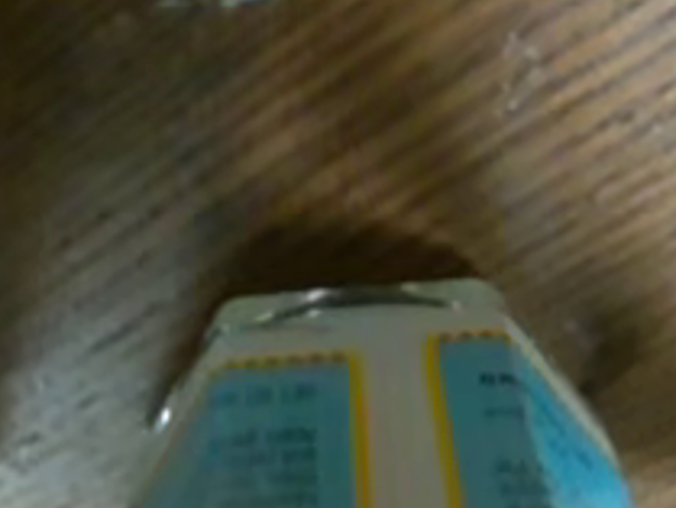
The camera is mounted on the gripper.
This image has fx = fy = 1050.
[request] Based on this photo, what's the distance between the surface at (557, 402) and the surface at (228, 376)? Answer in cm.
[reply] Close to 2.8cm.
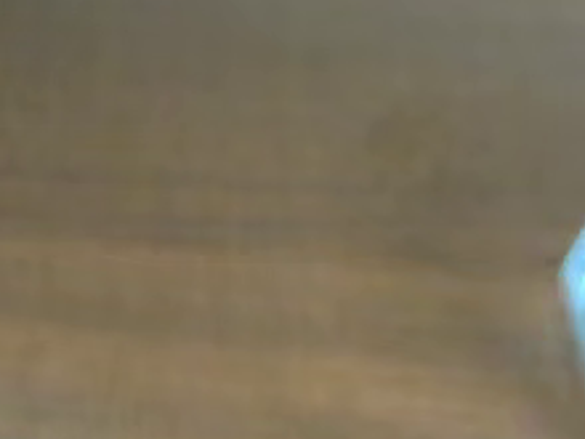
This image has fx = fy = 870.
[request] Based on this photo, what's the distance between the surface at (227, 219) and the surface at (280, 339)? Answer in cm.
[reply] Close to 6.8cm.
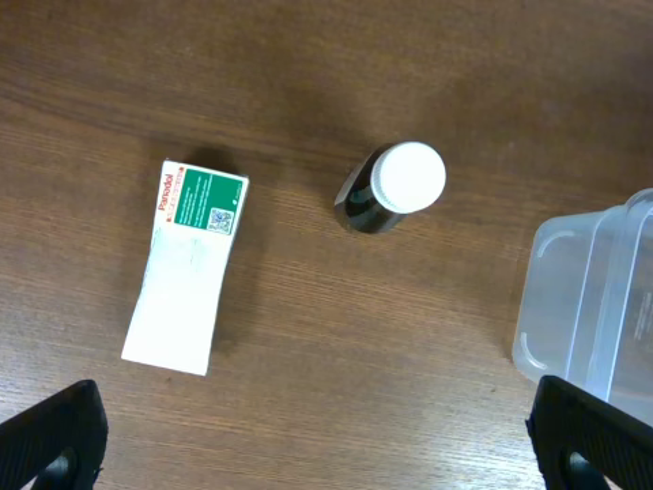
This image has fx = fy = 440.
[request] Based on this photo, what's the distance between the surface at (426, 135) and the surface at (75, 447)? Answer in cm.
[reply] Close to 27.6cm.
